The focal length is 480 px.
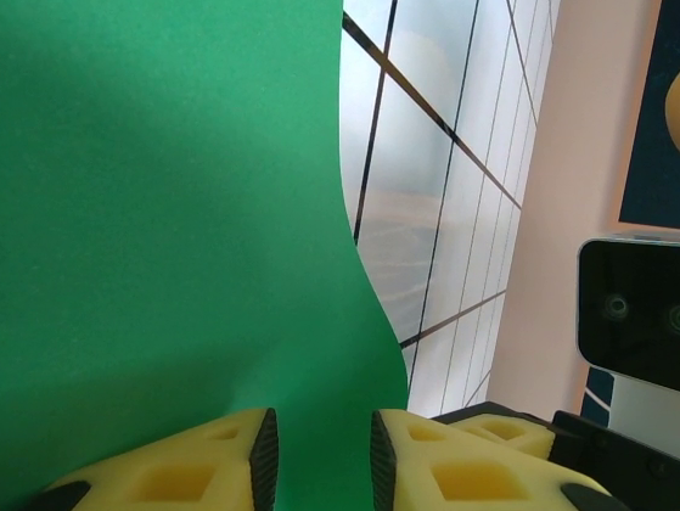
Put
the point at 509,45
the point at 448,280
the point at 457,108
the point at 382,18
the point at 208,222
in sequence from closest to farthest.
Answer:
the point at 208,222 → the point at 382,18 → the point at 457,108 → the point at 448,280 → the point at 509,45

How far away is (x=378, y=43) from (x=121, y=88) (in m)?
0.095

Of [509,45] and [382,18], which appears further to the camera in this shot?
[509,45]

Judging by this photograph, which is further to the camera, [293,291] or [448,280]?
[448,280]

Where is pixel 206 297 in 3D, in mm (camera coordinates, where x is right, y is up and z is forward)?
(-24, -8, 85)

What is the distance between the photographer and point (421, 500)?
0.061 meters

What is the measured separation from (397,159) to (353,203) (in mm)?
37

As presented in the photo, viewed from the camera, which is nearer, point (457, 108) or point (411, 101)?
point (411, 101)

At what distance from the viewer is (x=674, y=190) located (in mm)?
584

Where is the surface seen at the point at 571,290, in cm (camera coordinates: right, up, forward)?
(29.2, -4.4, 62.0)

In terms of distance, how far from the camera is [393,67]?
153 mm

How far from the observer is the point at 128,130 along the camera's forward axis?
2.57 inches

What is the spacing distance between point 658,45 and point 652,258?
0.598m

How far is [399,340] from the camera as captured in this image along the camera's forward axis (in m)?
0.215

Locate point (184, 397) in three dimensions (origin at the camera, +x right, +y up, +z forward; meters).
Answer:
(-0.028, -0.025, 0.084)

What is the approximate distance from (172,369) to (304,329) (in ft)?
0.142

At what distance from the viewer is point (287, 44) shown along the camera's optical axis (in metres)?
0.094

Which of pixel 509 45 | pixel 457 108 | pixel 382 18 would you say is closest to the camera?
pixel 382 18

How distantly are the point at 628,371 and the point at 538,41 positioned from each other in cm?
40.7

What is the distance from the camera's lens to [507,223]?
0.499m

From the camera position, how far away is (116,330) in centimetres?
6.9

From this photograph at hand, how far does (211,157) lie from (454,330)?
0.900 feet

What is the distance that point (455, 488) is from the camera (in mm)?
72
